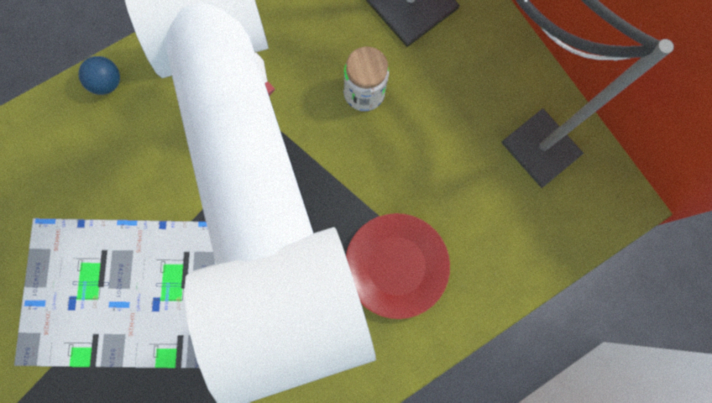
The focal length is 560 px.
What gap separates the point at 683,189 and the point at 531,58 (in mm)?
302

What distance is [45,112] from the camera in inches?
34.10

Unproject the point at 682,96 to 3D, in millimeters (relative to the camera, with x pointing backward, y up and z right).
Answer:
(-711, 133, 414)

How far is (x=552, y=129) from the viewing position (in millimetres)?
867

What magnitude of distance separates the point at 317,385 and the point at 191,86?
0.523 m

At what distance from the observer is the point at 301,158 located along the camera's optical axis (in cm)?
86.2

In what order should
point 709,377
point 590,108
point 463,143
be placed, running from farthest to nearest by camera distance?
point 709,377 → point 463,143 → point 590,108

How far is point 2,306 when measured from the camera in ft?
2.652

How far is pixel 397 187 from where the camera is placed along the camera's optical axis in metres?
0.858

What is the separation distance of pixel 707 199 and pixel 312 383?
0.607 m

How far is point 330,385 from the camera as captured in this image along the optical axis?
0.799 metres

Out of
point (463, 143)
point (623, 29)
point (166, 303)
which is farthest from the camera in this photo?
point (463, 143)

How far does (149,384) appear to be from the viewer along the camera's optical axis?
31.18 inches

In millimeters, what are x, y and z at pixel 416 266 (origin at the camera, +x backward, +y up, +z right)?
(-830, -96, 89)

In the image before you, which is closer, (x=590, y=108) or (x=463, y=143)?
(x=590, y=108)

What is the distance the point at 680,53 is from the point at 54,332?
90.9 centimetres

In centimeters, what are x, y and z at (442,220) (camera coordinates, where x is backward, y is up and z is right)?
(-85.0, -2.9, 13.0)

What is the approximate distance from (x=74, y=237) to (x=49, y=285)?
0.076 m

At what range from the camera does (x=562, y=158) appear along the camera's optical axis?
858mm

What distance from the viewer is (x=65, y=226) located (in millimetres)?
832

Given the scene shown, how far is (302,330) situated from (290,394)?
0.520 m

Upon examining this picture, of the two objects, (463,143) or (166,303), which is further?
(463,143)
